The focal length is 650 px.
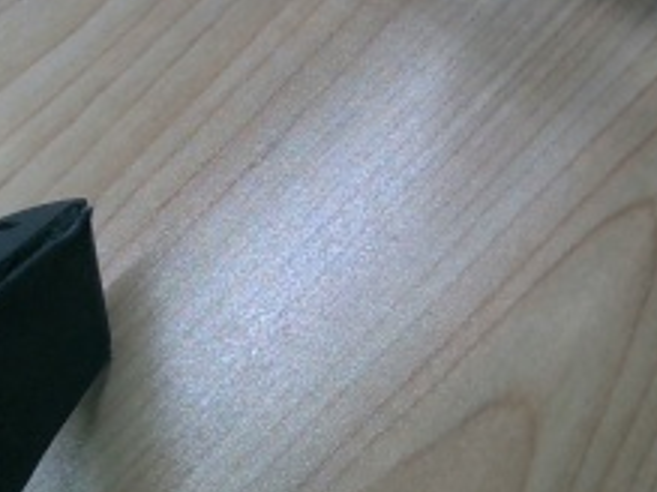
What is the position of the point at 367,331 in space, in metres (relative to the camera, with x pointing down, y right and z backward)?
(0.016, 0.008, -0.125)

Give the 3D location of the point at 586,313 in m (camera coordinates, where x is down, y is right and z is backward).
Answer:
(0.013, 0.051, -0.125)

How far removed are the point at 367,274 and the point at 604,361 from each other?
0.049 m

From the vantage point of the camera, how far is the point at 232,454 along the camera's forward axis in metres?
0.119

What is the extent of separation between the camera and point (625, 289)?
12.6 centimetres

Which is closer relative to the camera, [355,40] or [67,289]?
[67,289]

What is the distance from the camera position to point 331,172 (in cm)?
13.7

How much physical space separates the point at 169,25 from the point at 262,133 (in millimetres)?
36

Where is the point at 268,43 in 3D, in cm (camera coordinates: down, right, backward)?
(-4.6, -1.3, -14.9)

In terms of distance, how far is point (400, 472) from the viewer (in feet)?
0.381

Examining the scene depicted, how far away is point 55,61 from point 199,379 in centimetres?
8.0

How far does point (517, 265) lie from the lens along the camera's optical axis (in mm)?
129

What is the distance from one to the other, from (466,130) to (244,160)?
0.048m

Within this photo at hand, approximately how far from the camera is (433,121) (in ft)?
0.462

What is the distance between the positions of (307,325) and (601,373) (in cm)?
5.7

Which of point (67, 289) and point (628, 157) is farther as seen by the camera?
point (628, 157)

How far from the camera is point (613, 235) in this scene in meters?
0.130

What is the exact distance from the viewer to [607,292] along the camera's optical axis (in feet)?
0.413

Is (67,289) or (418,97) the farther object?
(418,97)

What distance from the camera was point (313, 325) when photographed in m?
0.126
